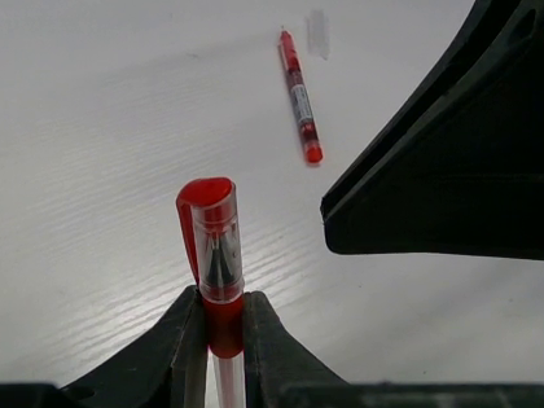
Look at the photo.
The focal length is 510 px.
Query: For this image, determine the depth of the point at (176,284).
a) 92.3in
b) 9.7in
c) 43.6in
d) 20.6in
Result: b)
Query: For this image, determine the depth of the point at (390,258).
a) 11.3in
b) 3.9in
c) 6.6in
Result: a)
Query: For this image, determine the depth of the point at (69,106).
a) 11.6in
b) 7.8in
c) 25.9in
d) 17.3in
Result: a)
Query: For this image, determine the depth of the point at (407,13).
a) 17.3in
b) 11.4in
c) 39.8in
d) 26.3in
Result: a)
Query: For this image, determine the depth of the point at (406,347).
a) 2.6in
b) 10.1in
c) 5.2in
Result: b)
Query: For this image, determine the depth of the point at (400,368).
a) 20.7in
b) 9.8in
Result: b)
